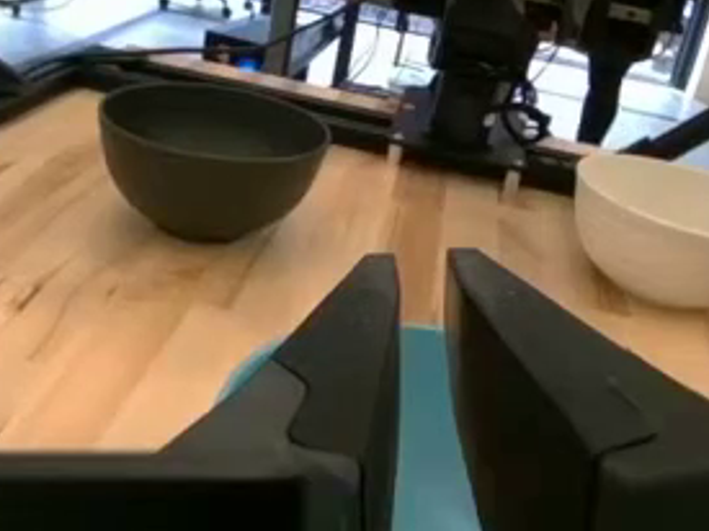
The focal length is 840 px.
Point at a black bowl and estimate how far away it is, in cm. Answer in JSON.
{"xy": [181, 155], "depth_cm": 48.1}
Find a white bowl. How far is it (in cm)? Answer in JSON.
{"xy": [684, 235], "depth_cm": 51.6}
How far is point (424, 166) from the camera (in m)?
0.763
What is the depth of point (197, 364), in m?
0.414
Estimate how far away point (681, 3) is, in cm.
57.5
